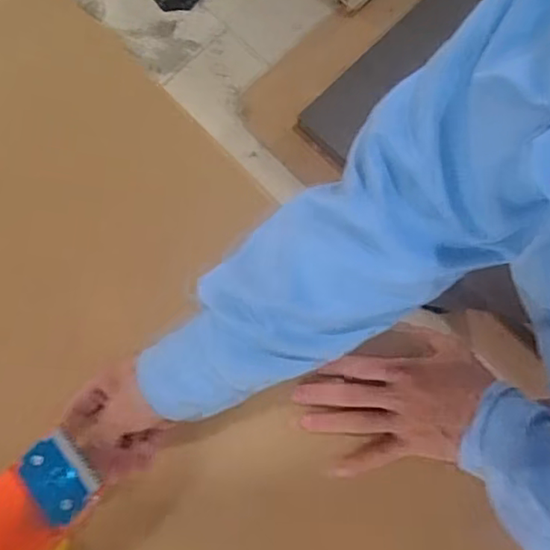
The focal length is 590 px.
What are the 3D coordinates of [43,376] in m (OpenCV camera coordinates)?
(-0.265, 0.108, 0.714)

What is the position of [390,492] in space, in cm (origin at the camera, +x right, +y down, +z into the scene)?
(10.1, 18.1, 57.1)

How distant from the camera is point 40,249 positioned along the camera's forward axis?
0.702 meters

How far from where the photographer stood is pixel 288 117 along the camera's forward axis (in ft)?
4.940

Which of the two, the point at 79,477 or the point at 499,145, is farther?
the point at 79,477

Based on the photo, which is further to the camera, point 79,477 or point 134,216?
point 134,216

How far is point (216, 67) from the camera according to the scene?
1509 millimetres

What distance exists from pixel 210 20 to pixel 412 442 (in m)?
1.305

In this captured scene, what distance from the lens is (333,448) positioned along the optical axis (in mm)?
580

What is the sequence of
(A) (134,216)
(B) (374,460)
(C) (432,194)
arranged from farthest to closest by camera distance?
(A) (134,216), (B) (374,460), (C) (432,194)

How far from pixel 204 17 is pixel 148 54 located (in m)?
0.190

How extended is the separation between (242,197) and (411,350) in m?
0.270

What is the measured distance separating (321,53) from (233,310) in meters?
1.245

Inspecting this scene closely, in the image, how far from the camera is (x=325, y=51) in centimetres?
151.8

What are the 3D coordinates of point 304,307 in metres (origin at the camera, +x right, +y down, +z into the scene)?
(0.022, 0.019, 0.444)

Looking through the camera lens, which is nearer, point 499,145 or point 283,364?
point 499,145

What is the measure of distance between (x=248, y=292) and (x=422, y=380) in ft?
0.655

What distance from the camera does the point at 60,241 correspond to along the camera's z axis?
0.705 m

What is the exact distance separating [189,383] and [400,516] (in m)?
0.237

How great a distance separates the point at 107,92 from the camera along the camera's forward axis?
629mm

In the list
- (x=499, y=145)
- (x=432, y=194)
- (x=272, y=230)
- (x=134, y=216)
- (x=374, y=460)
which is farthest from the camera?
(x=134, y=216)

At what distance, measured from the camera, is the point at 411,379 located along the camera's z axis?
1.823 ft

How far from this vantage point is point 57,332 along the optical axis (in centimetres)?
72.0
